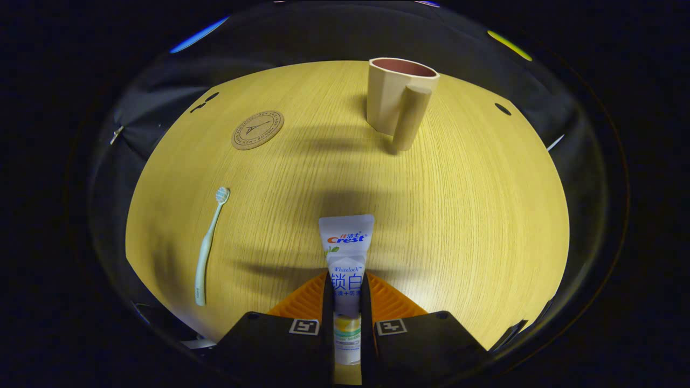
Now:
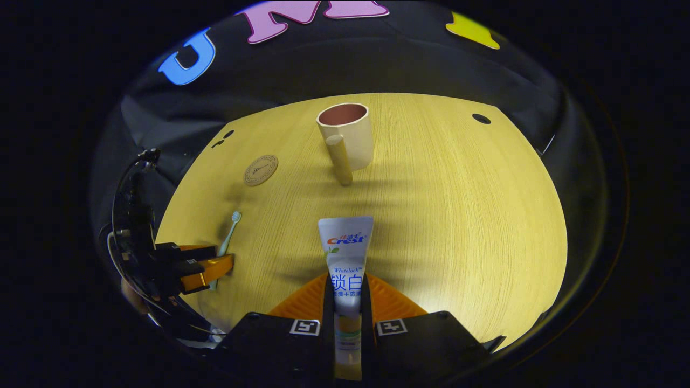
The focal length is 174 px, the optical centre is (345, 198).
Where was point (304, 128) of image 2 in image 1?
[316, 85]
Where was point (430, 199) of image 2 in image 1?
[484, 180]
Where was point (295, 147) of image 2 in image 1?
[307, 103]
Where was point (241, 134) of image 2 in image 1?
[228, 95]
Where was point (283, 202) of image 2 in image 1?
[299, 172]
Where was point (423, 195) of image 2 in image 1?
[478, 175]
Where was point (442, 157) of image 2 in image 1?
[482, 138]
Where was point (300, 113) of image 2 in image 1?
[305, 74]
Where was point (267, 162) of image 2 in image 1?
[268, 118]
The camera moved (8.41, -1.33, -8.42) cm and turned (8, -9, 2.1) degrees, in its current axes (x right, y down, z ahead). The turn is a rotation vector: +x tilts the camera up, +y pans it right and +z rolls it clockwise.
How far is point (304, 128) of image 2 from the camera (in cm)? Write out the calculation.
Match in image 1: (316, 85)
Lens distortion: too large to triangulate
Depth ≈ 40.7 cm
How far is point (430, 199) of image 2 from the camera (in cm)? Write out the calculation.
Match in image 1: (484, 180)
Lens distortion: too large to triangulate
Depth ≈ 23.1 cm
